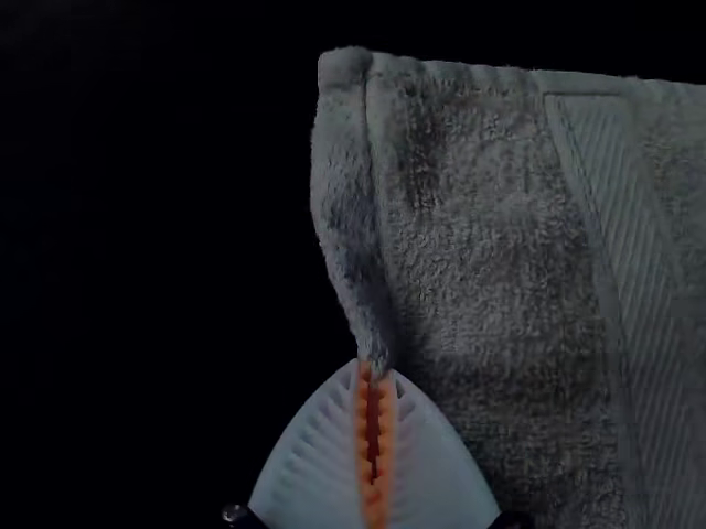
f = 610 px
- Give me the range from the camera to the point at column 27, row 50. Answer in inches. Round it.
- 7 inches.
